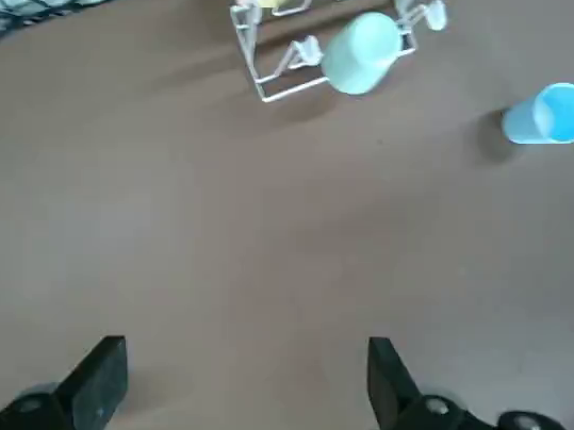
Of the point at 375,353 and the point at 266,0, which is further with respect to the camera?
the point at 266,0

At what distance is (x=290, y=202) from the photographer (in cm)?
57.9

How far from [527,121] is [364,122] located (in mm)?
210

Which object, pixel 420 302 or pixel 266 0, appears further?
pixel 420 302

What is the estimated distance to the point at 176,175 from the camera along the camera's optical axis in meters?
0.561

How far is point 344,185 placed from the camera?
58.7cm

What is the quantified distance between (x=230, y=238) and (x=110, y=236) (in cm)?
16.4

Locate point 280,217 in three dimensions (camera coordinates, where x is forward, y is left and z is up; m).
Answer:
(0.579, 0.009, -0.003)

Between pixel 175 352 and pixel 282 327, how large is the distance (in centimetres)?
15.4

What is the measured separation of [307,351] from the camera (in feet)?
1.941

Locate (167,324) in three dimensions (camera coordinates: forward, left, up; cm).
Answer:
(56.8, 16.5, -15.1)

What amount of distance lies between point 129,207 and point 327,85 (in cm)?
32.1

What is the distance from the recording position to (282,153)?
1.887ft

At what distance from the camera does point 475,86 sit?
601 mm

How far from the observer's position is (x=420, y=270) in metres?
0.604

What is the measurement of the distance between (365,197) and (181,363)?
1.142 feet

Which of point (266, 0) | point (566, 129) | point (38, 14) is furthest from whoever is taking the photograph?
point (566, 129)

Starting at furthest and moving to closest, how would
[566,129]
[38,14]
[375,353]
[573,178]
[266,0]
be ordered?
[573,178]
[566,129]
[38,14]
[266,0]
[375,353]

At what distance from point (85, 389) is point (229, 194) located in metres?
0.467

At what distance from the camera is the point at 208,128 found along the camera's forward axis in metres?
0.562

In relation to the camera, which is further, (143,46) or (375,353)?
(143,46)

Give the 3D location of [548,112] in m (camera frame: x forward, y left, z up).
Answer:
(0.589, -0.369, 0.145)

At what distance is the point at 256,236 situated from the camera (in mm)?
576
